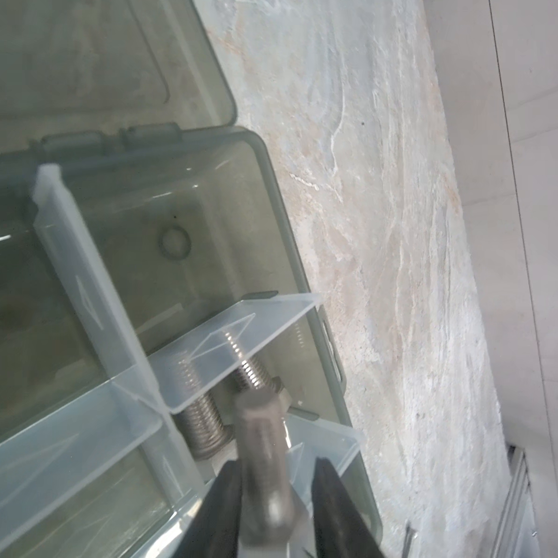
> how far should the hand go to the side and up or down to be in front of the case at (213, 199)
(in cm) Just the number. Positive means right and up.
-3.0, 5.6
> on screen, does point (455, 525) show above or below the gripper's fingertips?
below
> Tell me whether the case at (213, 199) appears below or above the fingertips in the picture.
above
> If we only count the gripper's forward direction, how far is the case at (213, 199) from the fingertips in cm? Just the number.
9.8
